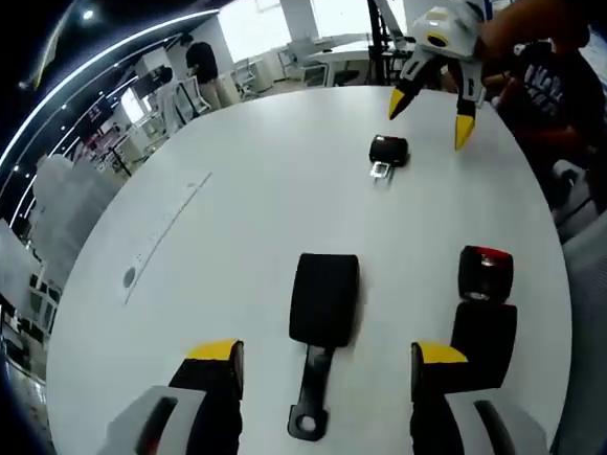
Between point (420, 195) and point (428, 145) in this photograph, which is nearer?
point (420, 195)

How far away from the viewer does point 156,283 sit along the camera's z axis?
0.262m

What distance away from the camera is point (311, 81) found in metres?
1.865

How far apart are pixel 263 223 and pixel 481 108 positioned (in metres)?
0.553

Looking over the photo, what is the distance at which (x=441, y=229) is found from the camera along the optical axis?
7.77 inches

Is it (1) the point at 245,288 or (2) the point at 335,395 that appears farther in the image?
(1) the point at 245,288

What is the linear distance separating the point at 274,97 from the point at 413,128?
19.33 inches

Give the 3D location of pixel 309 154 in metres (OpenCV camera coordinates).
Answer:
(0.008, -0.117, 0.342)

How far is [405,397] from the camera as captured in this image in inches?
4.62

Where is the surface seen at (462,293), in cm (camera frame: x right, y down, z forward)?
(13.2, 5.5, 14.5)

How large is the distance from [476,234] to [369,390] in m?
0.184

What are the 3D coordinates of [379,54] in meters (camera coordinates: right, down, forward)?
(0.253, -0.625, 0.582)

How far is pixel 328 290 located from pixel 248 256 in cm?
11.4

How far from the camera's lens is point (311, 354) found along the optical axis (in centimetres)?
15.9

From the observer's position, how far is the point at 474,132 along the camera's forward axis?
286mm

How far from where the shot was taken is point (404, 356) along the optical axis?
0.140 m

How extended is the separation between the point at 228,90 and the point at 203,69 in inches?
21.67

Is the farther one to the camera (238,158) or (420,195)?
(238,158)

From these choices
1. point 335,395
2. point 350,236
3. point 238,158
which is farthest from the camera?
point 238,158

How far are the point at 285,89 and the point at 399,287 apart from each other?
3582 millimetres

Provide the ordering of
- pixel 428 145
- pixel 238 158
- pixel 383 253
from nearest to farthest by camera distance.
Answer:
1. pixel 383 253
2. pixel 428 145
3. pixel 238 158

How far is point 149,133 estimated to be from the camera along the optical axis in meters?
2.546

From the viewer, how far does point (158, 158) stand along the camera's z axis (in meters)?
0.627
